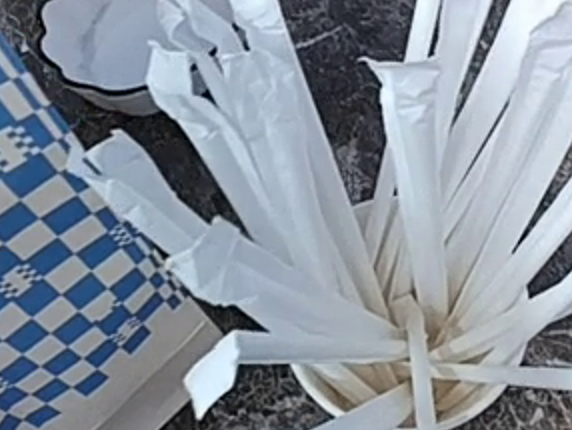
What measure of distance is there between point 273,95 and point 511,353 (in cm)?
11.3

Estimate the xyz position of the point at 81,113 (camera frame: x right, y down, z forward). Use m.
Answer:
(-0.132, -0.066, 0.427)

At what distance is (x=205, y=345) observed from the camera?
0.30 metres

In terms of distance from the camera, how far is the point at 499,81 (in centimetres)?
16.9

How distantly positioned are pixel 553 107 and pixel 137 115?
0.30 metres

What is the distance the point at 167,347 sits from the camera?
10.62 inches

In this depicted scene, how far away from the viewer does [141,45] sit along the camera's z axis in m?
0.43

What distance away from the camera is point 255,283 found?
13.7cm

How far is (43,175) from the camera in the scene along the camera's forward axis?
0.517 ft

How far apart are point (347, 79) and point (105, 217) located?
0.26 m

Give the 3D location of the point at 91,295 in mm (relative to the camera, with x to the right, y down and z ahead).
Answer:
(-61, 25, 207)

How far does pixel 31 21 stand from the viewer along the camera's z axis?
0.47 m

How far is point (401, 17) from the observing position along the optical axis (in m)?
0.43

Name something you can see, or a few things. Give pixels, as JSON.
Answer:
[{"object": "straws", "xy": [443, 215]}]

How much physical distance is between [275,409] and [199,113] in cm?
21.9
